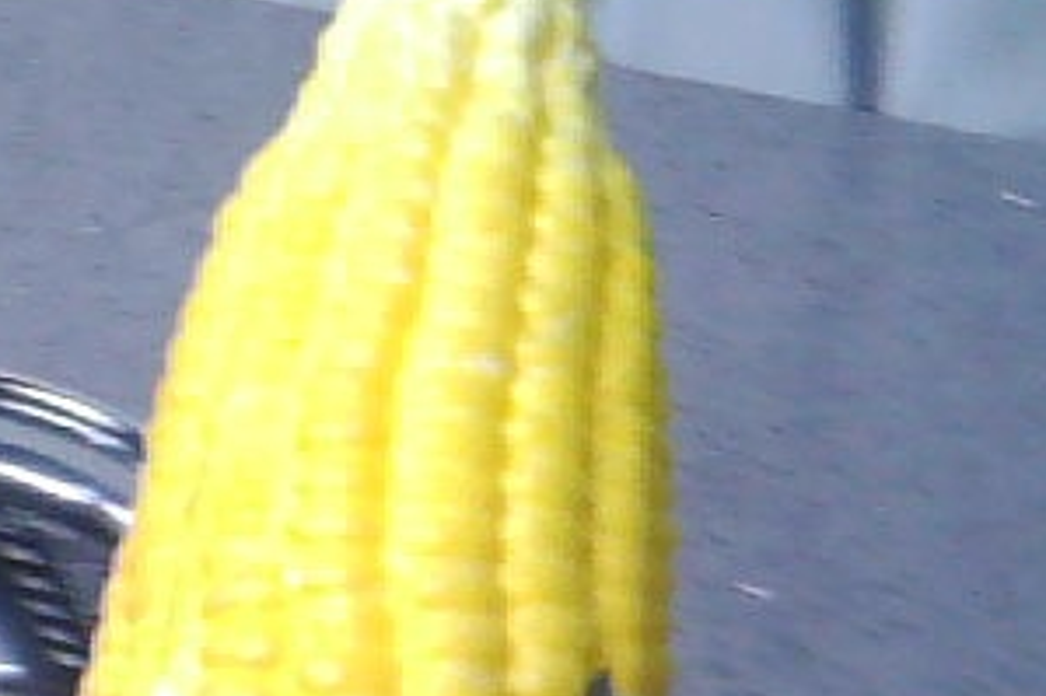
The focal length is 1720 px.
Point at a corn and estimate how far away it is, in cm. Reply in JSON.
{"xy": [397, 540], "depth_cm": 11.1}
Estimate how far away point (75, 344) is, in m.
0.545
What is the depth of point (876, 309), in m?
0.502
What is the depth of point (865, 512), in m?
0.451
